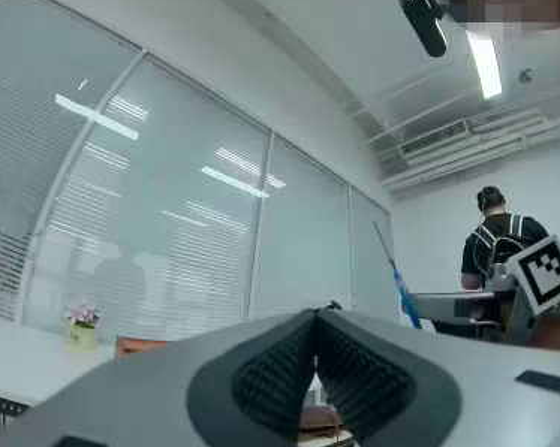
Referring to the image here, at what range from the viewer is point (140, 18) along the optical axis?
947mm

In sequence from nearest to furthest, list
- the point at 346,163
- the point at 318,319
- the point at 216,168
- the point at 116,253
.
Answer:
the point at 318,319 < the point at 116,253 < the point at 216,168 < the point at 346,163

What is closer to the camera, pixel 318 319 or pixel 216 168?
pixel 318 319

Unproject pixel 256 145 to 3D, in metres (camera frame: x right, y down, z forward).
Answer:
(-0.164, -0.521, 1.466)

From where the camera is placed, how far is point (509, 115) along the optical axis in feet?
4.877

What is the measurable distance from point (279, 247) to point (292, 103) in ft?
4.004

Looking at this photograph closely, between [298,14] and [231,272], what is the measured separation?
203.3cm

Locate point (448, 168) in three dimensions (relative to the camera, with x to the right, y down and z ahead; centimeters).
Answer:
(184.5, -58.0, 202.1)

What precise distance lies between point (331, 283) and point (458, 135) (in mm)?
1984

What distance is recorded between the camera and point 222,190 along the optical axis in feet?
4.132

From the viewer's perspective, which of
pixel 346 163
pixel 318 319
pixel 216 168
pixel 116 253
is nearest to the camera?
pixel 318 319

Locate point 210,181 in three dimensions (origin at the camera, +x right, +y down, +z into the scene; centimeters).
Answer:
(-38.7, -22.6, 122.1)

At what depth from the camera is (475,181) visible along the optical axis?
6.659ft

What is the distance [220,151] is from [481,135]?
8.403ft

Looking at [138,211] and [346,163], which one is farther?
[346,163]

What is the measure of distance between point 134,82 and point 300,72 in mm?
1562

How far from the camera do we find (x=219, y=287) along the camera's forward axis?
115.8 centimetres

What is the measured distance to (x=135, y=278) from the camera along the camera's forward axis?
92.1cm

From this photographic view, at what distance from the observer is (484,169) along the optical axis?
197.1cm

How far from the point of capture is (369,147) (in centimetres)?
260.8

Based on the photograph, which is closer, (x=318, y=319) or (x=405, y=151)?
(x=318, y=319)

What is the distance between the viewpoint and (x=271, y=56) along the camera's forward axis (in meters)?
1.684

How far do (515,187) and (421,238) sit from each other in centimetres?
126.5
